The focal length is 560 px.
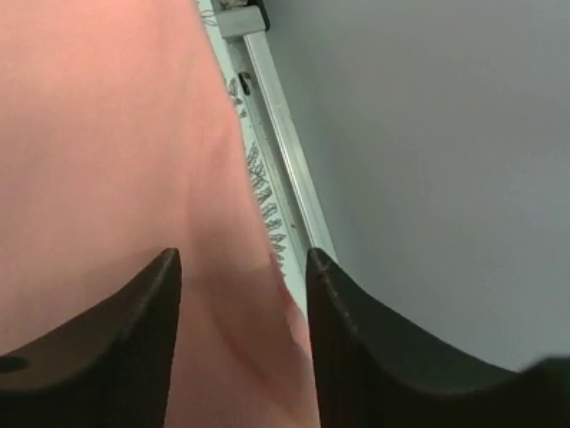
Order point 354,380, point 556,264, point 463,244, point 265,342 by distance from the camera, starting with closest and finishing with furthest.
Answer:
point 354,380, point 265,342, point 556,264, point 463,244

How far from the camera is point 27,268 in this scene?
0.406 ft

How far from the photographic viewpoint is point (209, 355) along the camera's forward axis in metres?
0.145

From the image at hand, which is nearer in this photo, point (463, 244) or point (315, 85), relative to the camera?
point (463, 244)

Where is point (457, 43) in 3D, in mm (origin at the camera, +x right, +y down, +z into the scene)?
(51, -50, 167)

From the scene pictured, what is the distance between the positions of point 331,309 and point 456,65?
101 mm

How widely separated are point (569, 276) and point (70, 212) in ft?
0.456

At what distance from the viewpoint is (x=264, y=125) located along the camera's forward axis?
0.203 metres

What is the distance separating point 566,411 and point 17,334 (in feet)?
0.386

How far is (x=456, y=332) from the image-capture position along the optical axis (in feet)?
0.690

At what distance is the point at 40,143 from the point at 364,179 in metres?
0.125

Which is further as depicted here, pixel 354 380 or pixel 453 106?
pixel 453 106

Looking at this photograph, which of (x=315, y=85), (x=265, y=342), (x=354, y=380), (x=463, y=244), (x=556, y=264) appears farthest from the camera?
(x=315, y=85)

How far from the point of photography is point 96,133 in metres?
0.134

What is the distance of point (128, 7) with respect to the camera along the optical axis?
139 millimetres

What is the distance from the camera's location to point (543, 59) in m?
0.149

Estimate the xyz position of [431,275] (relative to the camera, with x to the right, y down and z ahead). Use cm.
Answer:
(5.3, 2.2, 20.9)

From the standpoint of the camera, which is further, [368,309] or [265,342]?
[265,342]

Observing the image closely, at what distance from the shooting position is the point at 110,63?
0.136 m

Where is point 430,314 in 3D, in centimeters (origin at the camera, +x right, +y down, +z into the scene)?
(5.4, 3.7, 21.6)

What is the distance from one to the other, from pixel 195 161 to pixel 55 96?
0.126 feet

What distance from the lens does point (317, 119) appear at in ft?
0.728
